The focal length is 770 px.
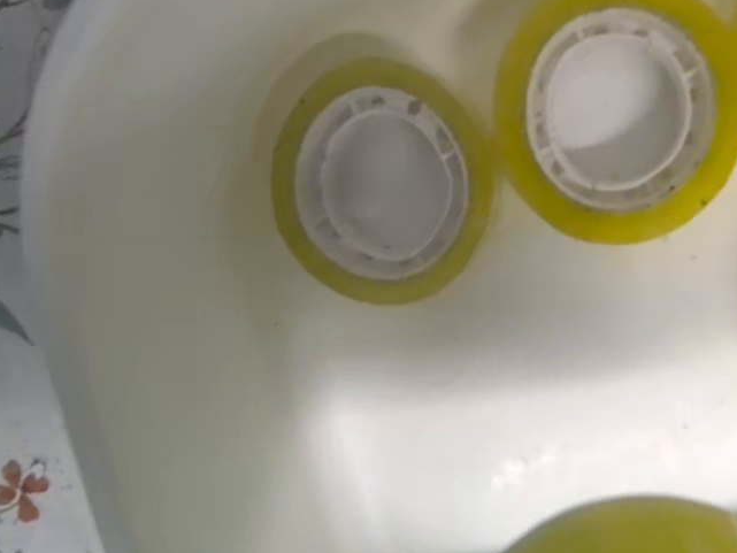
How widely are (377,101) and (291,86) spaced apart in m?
0.02

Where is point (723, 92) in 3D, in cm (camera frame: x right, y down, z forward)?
(6.8, -3.3, 13.9)

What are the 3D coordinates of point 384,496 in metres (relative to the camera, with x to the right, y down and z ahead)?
(0.005, 0.049, 0.186)

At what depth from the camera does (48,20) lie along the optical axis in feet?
0.62

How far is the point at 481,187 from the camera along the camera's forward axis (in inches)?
6.20

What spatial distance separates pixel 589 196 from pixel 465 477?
0.228 ft

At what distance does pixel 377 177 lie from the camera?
0.570 ft

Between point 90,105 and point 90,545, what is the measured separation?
0.13m

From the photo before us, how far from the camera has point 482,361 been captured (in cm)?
17.4

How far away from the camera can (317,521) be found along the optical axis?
0.19m

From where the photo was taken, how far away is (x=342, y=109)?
163mm

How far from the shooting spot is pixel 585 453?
0.17m

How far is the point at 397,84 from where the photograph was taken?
0.512 feet

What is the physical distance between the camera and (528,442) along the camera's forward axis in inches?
6.89

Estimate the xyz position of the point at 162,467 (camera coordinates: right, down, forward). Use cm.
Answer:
(-3.3, 3.0, 13.7)
